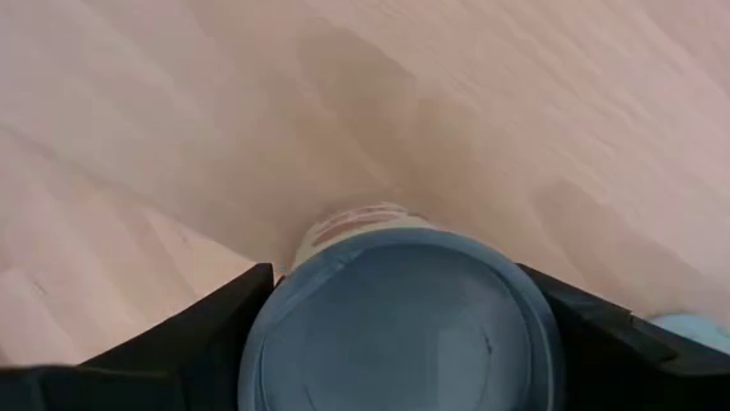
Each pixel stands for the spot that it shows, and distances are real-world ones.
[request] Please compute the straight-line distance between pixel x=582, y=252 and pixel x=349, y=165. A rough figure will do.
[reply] 4 in
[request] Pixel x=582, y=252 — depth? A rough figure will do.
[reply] 6 in
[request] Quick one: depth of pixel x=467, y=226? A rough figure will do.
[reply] 6 in
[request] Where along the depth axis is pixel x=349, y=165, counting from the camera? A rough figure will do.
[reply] 5 in
